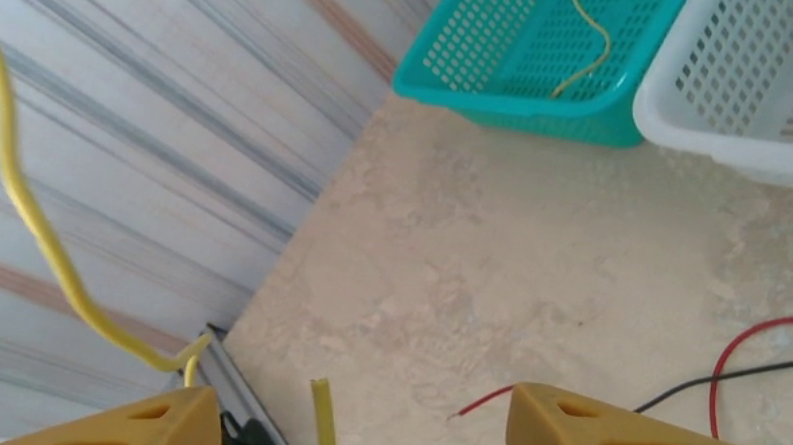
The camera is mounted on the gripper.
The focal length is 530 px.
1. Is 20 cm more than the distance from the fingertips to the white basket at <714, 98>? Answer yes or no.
No
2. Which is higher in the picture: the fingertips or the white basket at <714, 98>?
The white basket at <714, 98>
